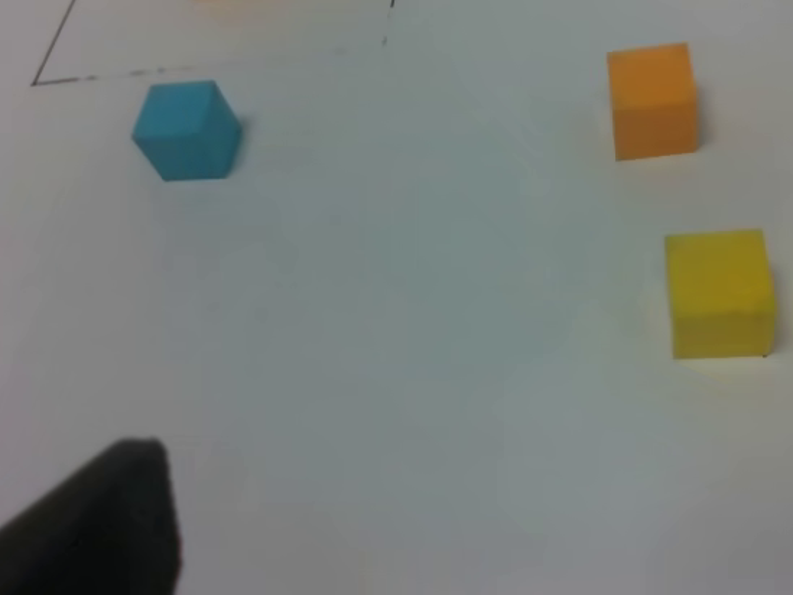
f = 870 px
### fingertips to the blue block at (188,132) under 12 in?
No.

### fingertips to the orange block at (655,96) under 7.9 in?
No.

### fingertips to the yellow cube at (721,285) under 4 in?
No.

